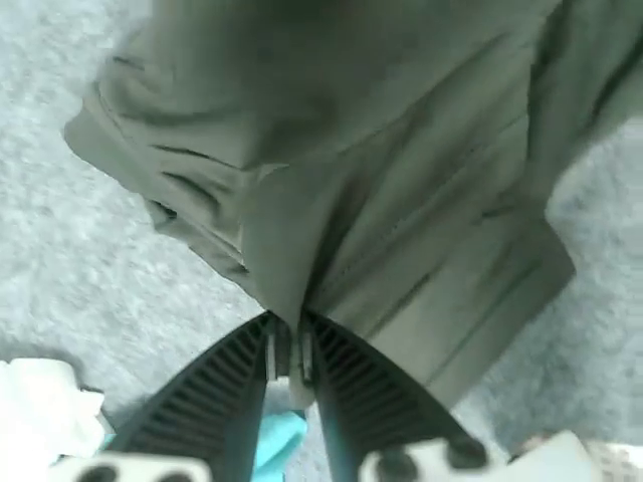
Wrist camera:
From where the picture was taken, the surface at (x=254, y=63) is about 0.180 meters away.
The surface at (x=277, y=44) lies at roughly 0.178 meters from the camera.
The surface at (x=493, y=284) has a depth from the camera of 0.204 meters.
